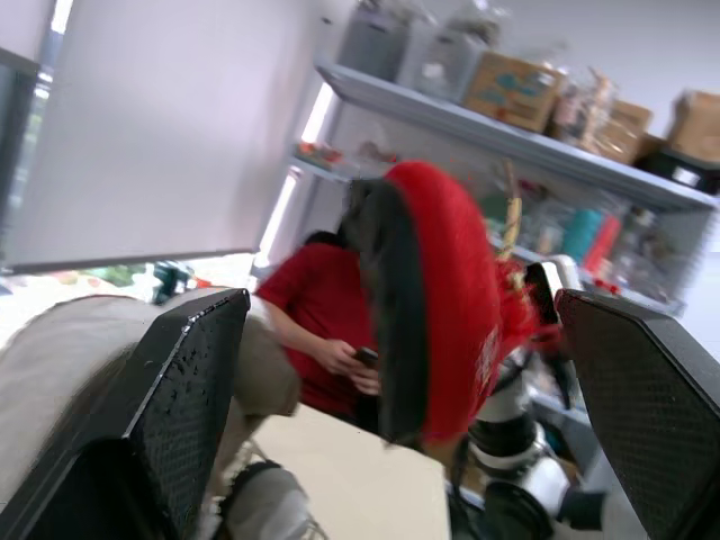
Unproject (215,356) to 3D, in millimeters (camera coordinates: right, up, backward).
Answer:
(-28, -16, -83)

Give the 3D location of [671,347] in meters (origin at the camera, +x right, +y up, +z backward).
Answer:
(0.047, -0.012, -0.067)

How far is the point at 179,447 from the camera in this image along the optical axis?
0.067 m

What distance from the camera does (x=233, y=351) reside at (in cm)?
9.6

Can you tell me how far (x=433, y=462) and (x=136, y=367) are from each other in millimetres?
815

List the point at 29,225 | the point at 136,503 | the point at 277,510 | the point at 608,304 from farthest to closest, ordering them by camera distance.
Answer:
the point at 29,225
the point at 277,510
the point at 608,304
the point at 136,503

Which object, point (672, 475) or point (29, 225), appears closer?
point (672, 475)

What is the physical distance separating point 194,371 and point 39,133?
3.413 feet

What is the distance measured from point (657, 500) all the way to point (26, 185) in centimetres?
104.7

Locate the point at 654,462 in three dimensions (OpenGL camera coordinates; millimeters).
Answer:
(46, -31, -69)

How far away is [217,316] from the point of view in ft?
0.280

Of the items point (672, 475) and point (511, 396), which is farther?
point (511, 396)

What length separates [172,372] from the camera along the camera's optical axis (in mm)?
66

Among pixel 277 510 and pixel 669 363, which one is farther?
pixel 277 510

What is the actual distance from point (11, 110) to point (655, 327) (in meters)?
1.111

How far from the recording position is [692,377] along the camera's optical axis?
0.062 m

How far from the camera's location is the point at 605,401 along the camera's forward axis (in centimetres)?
8.3

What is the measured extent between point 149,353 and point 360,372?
101.4 cm

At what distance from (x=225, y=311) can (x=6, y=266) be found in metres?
0.913

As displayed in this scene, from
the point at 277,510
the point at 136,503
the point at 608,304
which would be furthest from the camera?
the point at 277,510

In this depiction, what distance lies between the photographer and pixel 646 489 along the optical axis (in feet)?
0.233

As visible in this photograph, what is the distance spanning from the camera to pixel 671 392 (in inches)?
2.56

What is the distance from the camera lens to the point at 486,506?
40.0 cm
